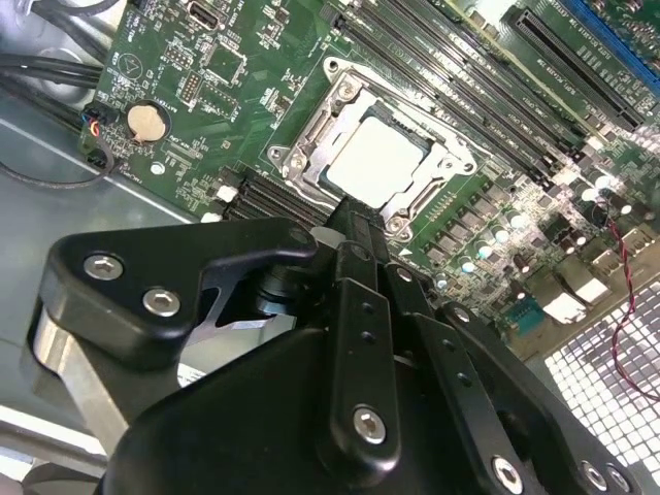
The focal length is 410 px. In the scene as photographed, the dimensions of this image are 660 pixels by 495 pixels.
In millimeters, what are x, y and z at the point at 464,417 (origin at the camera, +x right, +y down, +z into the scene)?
(24, 31, 73)

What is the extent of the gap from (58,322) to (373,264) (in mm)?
81

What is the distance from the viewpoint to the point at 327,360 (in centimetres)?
7.8

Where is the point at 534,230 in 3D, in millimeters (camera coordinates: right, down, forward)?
(131, -9, 258)

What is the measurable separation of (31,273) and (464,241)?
0.23 metres

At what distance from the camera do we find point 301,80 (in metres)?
0.21

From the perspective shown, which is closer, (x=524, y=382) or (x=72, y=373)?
(x=72, y=373)

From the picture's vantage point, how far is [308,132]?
0.725 feet

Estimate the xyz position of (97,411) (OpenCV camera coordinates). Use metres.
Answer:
(-0.038, 0.027, 0.066)

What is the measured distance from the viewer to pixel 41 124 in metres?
0.23

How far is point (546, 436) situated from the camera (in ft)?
0.29

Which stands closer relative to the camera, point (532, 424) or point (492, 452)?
point (492, 452)

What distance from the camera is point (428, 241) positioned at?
0.26 metres

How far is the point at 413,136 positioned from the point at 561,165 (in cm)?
8.2

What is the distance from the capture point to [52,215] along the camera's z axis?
0.19 metres

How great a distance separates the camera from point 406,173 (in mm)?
231

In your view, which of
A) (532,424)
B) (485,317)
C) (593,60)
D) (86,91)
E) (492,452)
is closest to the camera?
(492,452)

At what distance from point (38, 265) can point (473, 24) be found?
22.6 cm

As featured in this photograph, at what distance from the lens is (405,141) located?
8.68 inches

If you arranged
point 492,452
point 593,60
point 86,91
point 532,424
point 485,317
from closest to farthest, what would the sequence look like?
point 492,452 → point 532,424 → point 593,60 → point 86,91 → point 485,317

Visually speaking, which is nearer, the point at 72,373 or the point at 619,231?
the point at 72,373

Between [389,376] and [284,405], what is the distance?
2.0cm

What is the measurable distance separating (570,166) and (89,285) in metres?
0.23
